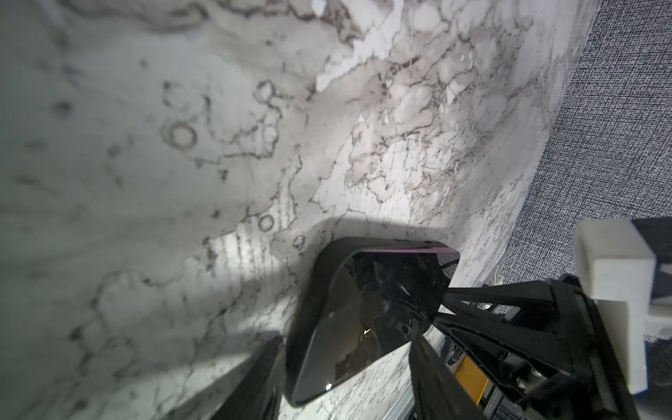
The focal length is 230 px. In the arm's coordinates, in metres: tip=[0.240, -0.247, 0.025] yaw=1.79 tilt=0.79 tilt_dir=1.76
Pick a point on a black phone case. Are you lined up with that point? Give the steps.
Black phone case: pixel (312, 298)
Going straight down, the gripper lands at: (327, 336)
Gap right in the picture ≈ -0.001 m
Gap up in the picture ≈ 0.018 m
Picture right, in the arm's axes = (cos(yaw), sin(yaw)) = (cos(1.79), sin(1.79)) = (-0.217, 0.976)
Picture up, in the arm's axes = (-sin(yaw), cos(yaw)) = (-0.976, -0.217)
Move = gap right × picture right + gap up × picture up = -0.001 × (-0.217, 0.976) + 0.018 × (-0.976, -0.217) = (-0.017, -0.005) m
Target = tip + move = (0.240, -0.247) + (-0.017, -0.005) = (0.223, -0.252) m
Length of the move = √((-0.017)² + (-0.005)²) = 0.018 m
Lined up (within 0.02 m)? 0.018 < 0.02, so yes
